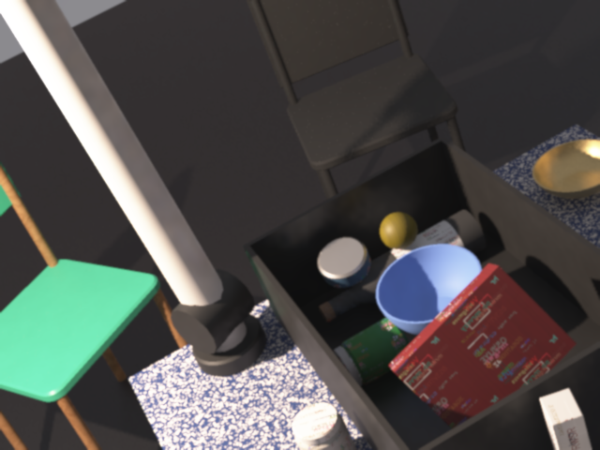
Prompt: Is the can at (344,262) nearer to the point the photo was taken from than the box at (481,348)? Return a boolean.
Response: false

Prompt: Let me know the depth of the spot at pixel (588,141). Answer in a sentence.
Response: It's about 1.92 meters away.

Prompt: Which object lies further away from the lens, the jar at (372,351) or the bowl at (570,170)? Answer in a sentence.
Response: The bowl is farther.

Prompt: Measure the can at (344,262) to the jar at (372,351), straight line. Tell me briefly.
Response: Roughly 0.19 meters.

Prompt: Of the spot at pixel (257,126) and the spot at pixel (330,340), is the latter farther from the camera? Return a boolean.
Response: false

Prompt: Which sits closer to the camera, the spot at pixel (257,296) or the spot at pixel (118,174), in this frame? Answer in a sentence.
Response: I'd say the spot at pixel (118,174).

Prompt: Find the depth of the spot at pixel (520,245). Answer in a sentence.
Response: It's about 1.74 meters away.

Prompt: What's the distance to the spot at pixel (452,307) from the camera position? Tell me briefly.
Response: 1.48 meters.

